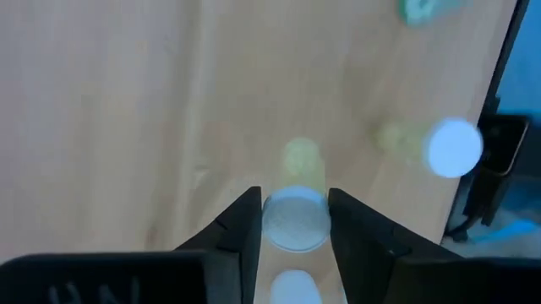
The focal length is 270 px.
> How far into the scene is the pale-capped bottle at (295, 221), counting from the camera? [mm] Number only.
96
> Find the distance between the spot at (311, 52) and the camera. [mm] Number only.
173
> How far off is the spot at (21, 254) from whoever took this picture? [mm] Number only.
223
